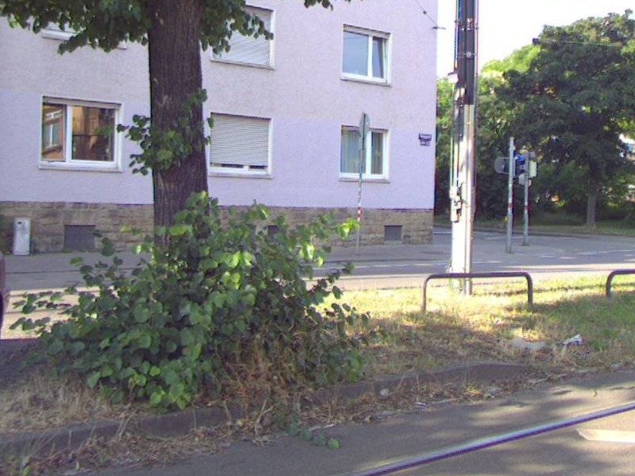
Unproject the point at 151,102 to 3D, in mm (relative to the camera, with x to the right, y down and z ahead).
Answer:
(-1191, -931, 5496)

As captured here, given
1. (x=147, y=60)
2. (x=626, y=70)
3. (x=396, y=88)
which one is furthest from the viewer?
(x=626, y=70)

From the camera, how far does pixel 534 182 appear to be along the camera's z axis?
55.4 meters

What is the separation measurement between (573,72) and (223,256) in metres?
40.7

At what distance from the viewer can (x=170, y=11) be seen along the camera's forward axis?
5478mm

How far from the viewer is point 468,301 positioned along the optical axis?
393 inches

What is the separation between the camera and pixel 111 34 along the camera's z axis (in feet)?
18.6

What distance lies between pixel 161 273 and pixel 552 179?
52.1 metres

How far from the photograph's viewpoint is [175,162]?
17.8 ft

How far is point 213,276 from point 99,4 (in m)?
1.82

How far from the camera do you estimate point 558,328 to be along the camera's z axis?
8.22 metres

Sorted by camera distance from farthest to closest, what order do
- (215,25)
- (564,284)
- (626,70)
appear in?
(626,70), (564,284), (215,25)

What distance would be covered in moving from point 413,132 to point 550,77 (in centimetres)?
2193

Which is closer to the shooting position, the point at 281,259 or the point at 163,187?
the point at 163,187

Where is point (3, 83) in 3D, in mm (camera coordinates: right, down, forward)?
(-6931, -3273, 16633)

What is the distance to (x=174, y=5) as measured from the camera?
18.0ft

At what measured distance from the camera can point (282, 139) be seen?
2179 centimetres

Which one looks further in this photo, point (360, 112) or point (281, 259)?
point (360, 112)

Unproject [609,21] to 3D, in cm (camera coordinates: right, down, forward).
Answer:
(1499, -1078, 4158)

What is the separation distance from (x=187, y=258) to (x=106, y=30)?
1686 mm

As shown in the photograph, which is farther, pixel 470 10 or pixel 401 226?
pixel 401 226

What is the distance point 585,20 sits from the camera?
41.1m

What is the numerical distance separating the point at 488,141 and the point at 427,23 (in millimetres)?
27309
